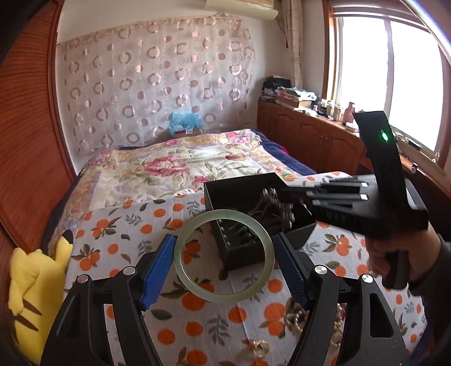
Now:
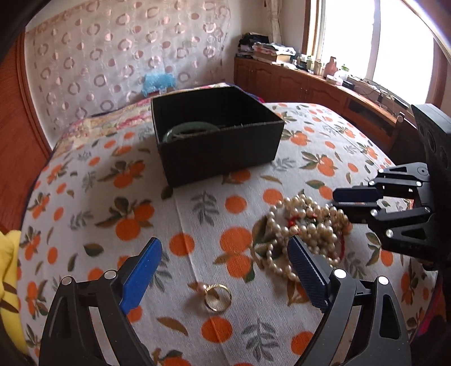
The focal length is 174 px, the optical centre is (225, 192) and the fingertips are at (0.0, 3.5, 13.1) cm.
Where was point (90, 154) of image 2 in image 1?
[139, 218]
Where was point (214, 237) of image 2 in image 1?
[260, 309]
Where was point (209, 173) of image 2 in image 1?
[256, 260]
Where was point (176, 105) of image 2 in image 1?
[221, 186]
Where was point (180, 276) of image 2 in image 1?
[236, 336]
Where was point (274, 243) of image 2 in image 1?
[299, 313]
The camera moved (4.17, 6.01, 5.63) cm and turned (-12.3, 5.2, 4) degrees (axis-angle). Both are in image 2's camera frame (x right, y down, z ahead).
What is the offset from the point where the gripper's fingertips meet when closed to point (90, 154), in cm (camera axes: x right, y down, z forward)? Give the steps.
Match in image 1: (139, 218)
Lens distortion: too large to triangulate
Depth ≈ 20.9 cm
Right of the camera ≈ -21.5 cm
Down from the camera ≈ -6.0 cm
Offset = (right, down, depth) − fingertips = (-21.5, -6.0, 20.9) − (0.0, 3.5, 13.1) = (-21.5, -9.5, 7.8) cm
If I closed now, would that point be between the fingertips? no
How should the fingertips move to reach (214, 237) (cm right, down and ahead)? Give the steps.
Match in image 1: (260, 309)
Lens distortion: too large to triangulate
Depth ≈ 14.0 cm
Right of the camera = (x − centre x) × depth / focal length = (214 − 225) × 14.0 / 174 = -0.9 cm
Down from the camera = (y − centre y) × depth / focal length = (237 − 192) × 14.0 / 174 = 3.6 cm
Offset = (right, down, depth) − fingertips = (-0.9, 3.6, 14.0) − (0.0, 3.5, 13.1) = (-0.9, 0.1, 0.9) cm
If I closed now, would that point be between the fingertips? maybe
